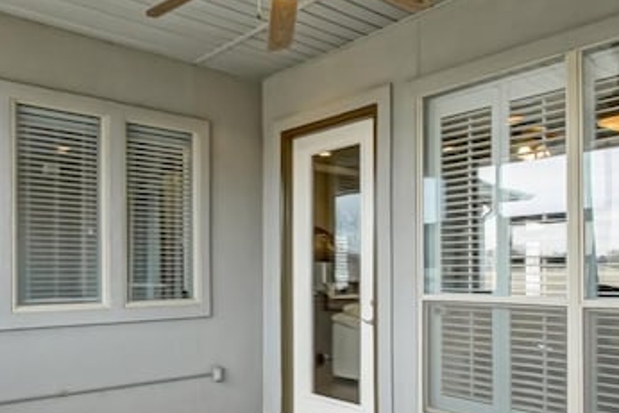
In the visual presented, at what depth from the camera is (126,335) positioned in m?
3.93

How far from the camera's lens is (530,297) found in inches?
134

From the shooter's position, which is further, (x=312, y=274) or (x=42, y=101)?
(x=312, y=274)

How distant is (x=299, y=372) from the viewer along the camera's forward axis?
466 cm

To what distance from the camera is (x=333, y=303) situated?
4.52 metres

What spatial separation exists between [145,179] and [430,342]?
2.36 metres

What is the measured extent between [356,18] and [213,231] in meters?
1.92

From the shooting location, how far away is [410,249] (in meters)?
3.93

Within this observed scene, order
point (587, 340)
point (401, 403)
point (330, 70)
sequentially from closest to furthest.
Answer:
point (587, 340) < point (401, 403) < point (330, 70)

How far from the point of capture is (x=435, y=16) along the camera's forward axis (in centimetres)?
395

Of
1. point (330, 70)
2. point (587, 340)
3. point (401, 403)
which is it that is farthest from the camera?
point (330, 70)

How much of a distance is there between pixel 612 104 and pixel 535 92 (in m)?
0.40

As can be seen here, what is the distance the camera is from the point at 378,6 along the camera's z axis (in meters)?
3.83

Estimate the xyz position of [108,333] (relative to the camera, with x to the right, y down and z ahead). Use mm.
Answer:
(-1454, 919, 3830)

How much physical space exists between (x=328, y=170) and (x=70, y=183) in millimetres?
2003

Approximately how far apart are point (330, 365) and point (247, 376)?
758 mm

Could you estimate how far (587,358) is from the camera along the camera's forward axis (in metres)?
3.18

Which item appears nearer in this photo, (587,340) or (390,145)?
(587,340)

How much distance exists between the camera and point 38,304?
351cm

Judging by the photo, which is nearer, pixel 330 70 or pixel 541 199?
pixel 541 199

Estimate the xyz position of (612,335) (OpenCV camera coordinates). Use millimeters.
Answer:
(1511, 670, 3135)

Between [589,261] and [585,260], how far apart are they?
0.02 metres

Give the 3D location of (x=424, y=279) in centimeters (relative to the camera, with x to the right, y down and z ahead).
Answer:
(73, 49, 385)
